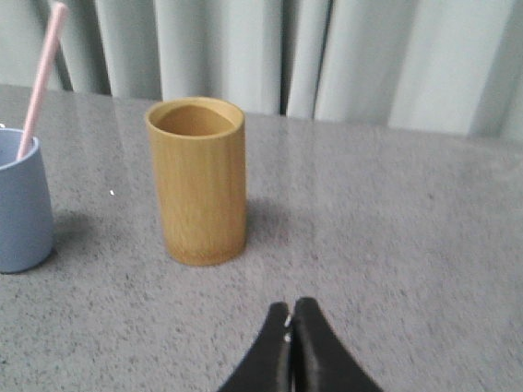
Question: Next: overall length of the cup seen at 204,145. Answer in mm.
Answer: 148

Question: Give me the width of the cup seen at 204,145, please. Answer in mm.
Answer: 74

